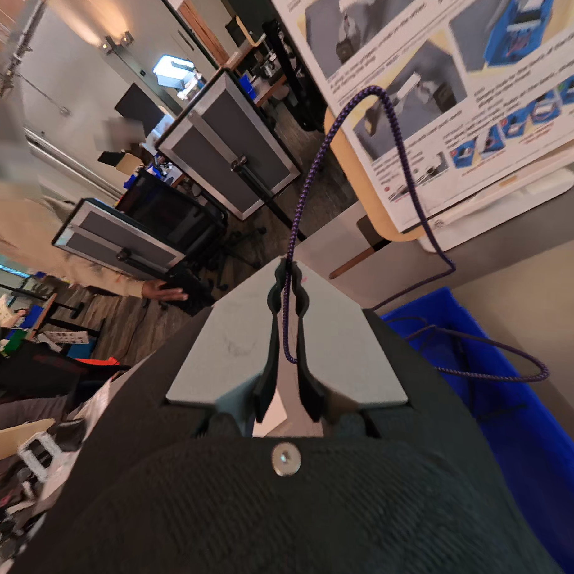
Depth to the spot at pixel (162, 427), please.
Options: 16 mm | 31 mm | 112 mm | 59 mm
59 mm

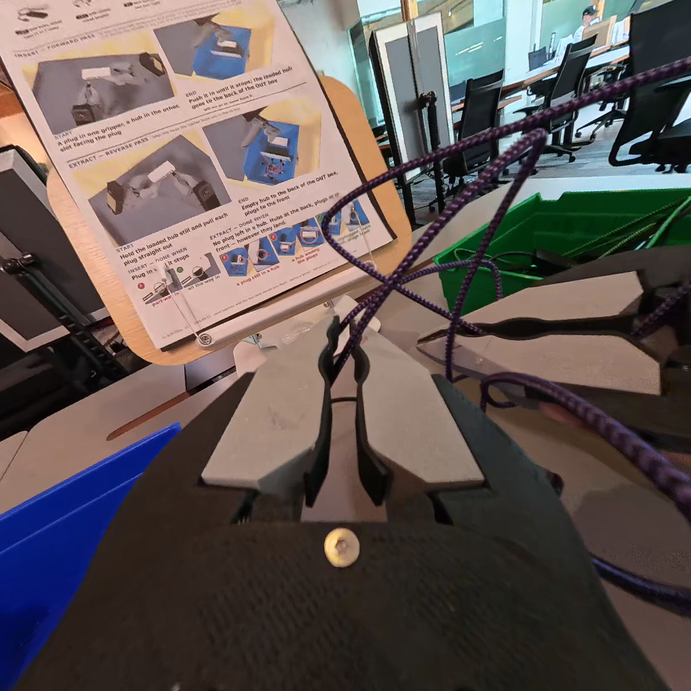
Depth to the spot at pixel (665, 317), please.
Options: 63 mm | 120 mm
120 mm

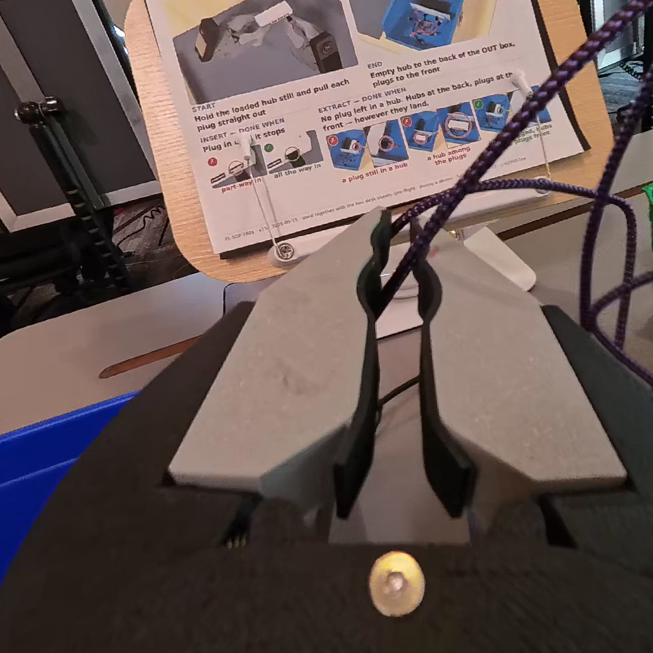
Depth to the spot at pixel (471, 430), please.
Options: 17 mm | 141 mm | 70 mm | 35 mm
70 mm

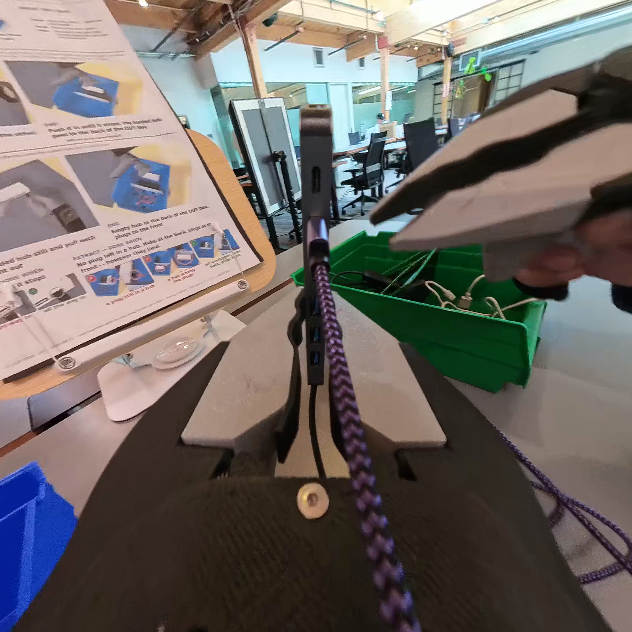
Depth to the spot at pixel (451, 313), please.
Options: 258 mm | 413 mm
258 mm

